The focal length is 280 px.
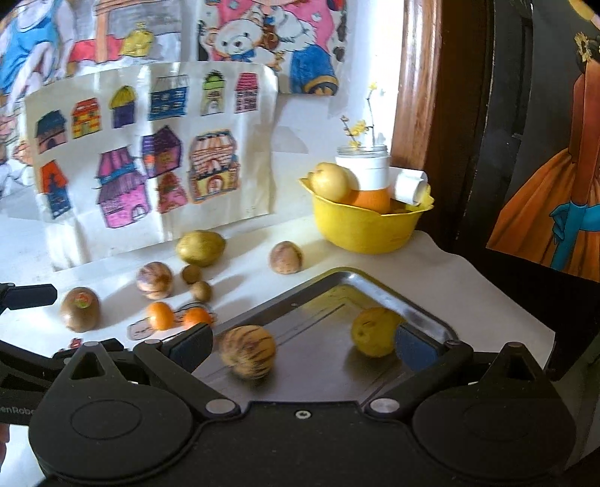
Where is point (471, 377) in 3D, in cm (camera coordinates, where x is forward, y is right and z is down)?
(7.3, 5.5, 3.9)

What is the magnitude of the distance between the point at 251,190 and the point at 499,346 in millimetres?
440

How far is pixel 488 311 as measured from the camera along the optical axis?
341mm

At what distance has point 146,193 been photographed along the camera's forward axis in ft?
1.12

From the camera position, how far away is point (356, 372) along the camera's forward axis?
0.882ft

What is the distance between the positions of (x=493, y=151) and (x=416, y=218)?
362 millimetres

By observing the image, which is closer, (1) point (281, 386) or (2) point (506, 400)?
(2) point (506, 400)

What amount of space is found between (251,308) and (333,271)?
0.12 m

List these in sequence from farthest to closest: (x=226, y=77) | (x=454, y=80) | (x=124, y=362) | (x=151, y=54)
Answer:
(x=454, y=80) → (x=226, y=77) → (x=151, y=54) → (x=124, y=362)

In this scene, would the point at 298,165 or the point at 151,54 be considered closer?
the point at 151,54

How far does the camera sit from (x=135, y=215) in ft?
1.14

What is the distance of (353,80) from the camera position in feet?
1.44

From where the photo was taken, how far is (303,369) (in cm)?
27.2

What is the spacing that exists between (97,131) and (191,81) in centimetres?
14.0

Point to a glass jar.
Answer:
(363, 165)

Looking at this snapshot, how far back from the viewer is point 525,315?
332 millimetres

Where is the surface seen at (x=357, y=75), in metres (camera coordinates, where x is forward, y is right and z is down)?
(0.437, 0.102, -0.341)

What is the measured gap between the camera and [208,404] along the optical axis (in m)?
0.06
